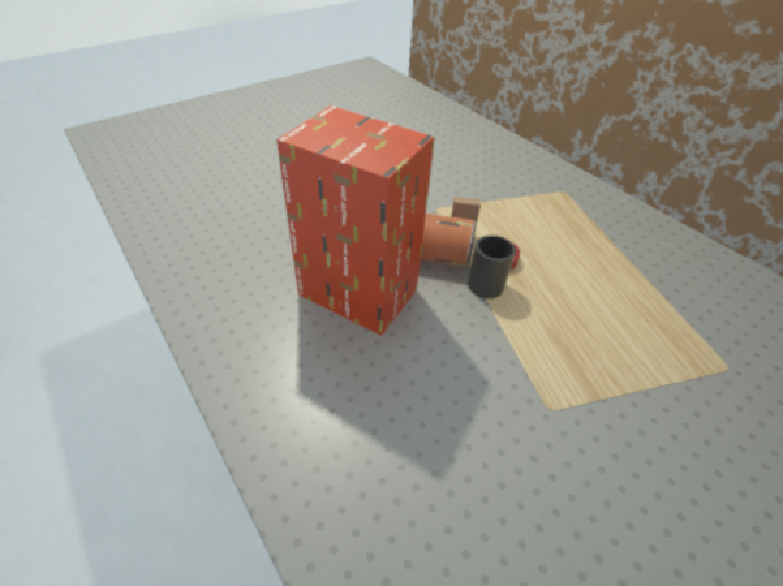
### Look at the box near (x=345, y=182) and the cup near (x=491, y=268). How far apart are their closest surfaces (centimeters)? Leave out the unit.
7.9

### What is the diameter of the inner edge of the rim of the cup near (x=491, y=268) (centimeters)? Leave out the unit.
4.8

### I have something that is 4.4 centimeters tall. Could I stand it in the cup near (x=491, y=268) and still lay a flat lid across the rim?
Yes

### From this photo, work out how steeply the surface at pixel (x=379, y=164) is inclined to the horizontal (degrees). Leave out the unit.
0

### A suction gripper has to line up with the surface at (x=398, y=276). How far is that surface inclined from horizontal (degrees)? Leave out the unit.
90

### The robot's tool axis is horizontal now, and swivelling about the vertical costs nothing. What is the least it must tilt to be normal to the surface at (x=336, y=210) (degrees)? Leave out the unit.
0

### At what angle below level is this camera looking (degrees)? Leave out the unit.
47

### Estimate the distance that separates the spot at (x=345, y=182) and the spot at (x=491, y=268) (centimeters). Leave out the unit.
26.4

